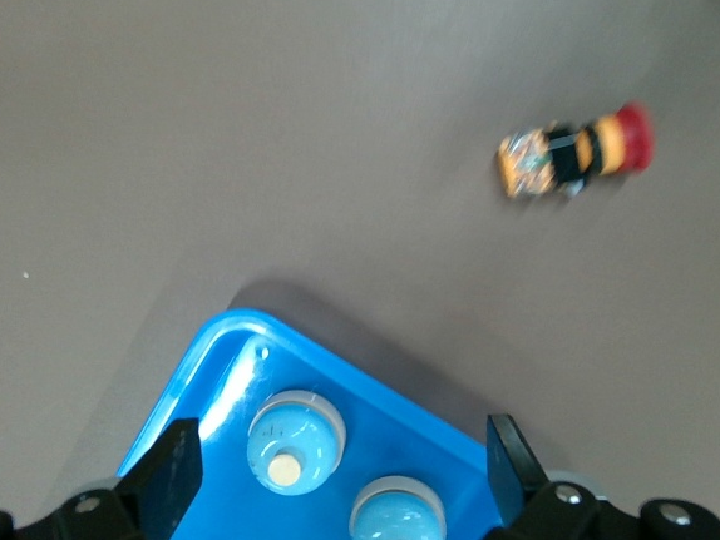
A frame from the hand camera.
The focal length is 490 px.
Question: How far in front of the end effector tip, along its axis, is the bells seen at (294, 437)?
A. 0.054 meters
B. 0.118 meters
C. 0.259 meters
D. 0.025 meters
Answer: B. 0.118 meters

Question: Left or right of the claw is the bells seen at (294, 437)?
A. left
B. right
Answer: A. left

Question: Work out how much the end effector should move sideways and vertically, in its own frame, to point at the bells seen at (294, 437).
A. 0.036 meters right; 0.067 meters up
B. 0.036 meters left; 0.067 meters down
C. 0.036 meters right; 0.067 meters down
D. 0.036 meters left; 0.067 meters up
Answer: B. 0.036 meters left; 0.067 meters down

